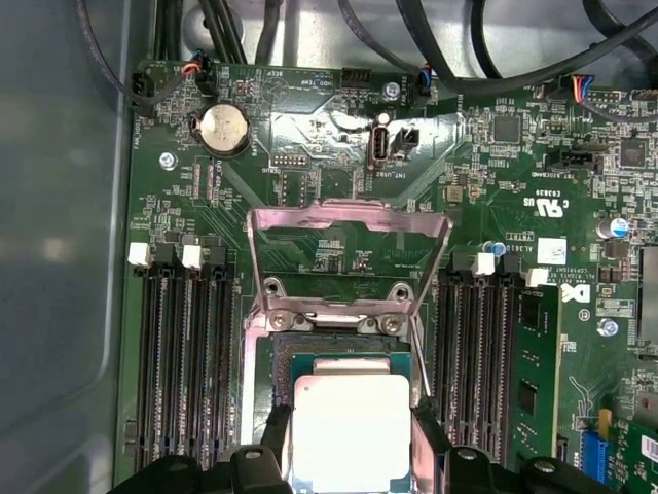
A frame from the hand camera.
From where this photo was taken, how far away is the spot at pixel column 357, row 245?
approx. 7.0 inches
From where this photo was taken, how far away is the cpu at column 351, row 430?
approx. 5.8 inches
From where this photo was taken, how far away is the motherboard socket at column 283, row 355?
approx. 6.4 inches
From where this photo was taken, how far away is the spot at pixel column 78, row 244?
approx. 5.7 inches
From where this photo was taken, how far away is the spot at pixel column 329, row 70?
approx. 7.1 inches
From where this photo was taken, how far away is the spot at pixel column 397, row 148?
approx. 7.0 inches
